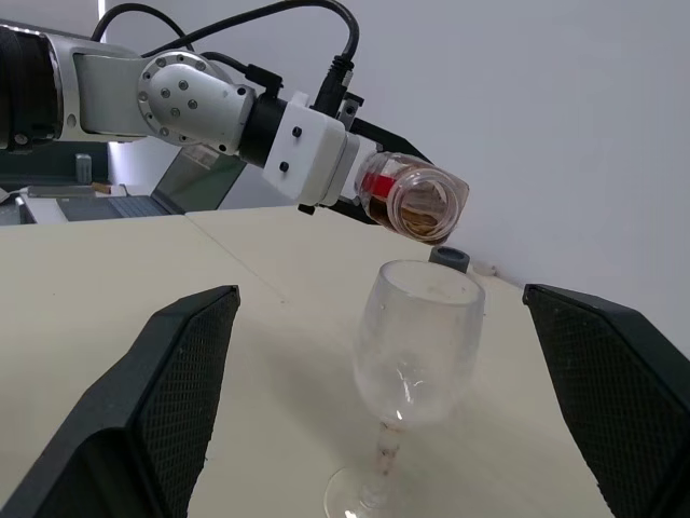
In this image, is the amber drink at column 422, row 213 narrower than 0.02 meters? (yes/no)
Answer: No.
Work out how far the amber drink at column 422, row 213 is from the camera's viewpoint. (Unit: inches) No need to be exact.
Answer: Around 9 inches.
